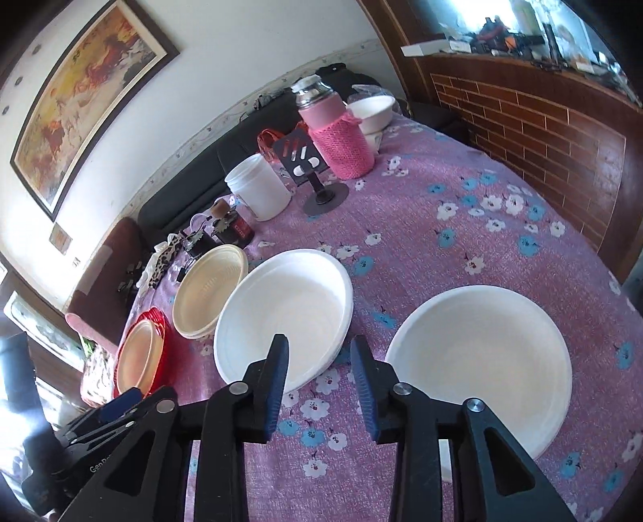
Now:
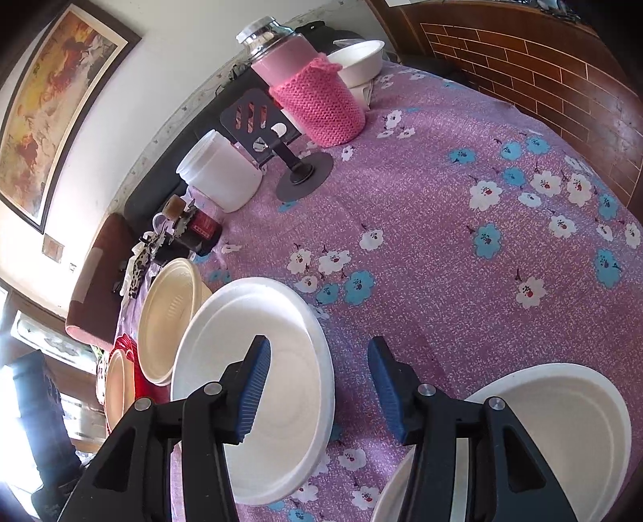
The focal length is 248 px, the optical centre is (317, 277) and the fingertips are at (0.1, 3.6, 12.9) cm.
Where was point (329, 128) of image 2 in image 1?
[348, 165]
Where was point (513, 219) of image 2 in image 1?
[463, 223]
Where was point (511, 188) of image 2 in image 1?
[465, 206]
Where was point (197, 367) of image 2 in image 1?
[239, 318]
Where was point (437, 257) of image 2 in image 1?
[414, 248]
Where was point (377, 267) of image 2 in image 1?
[376, 254]
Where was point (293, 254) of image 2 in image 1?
[318, 247]
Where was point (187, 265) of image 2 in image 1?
[234, 249]
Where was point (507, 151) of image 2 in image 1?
[467, 184]
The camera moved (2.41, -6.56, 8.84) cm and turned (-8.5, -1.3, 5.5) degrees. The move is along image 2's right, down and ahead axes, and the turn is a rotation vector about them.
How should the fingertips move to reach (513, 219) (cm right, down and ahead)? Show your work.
Match in image 1: (463, 223)
Lens distortion: large, but it has little effect on this depth
Without the rotation = (463, 223) rotated by (8.5, 1.3, -5.5) degrees = (470, 167)
Shift in y = 167 - 219 = -52 px
Pixels from centre = 167 - 277 = -110 px
Depth = (focal length × move down - pixels from centre × move ahead) / shift = (248 × (-6.56) - (-110) × 8.84) / (-52) = (-1626.88 - (-972.4)) / (-52) = -654.48 / (-52) = 12.6 cm
Right of the camera ≈ 13.4 cm
Down from the camera ≈ -4.0 cm
Offset = (right, down, depth) - fingertips = (13.4, -4.0, 12.6) - (0.1, 3.6, 12.9) = (13.3, -7.6, -0.3) cm
Between the fingers? no
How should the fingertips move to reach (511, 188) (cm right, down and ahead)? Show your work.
Match in image 1: (465, 206)
Lens distortion: large, but it has little effect on this depth
Without the rotation = (465, 206) rotated by (8.5, 1.3, -5.5) degrees = (472, 147)
Shift in y = 147 - 188 = -41 px
Pixels from centre = 147 - 277 = -130 px
Depth = (focal length × move down - pixels from centre × move ahead) / shift = (248 × (-6.56) - (-130) × 8.84) / (-41) = (-1626.88 - (-1149.2)) / (-41) = -477.68 / (-41) = 11.7 cm
Right of the camera ≈ 12.8 cm
Down from the camera ≈ -5.9 cm
Offset = (right, down, depth) - fingertips = (12.8, -5.9, 11.7) - (0.1, 3.6, 12.9) = (12.7, -9.5, -1.2) cm
Between the fingers? no
